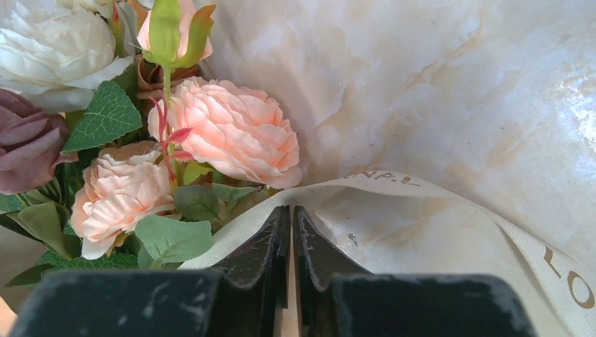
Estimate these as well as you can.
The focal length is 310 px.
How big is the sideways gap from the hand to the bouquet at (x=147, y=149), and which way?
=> Left: 0.070 meters
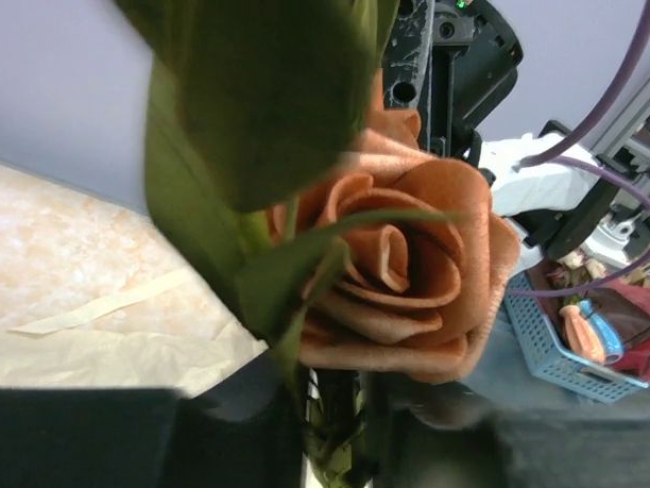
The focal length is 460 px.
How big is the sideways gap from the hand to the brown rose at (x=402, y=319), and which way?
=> Right: 0.010 meters
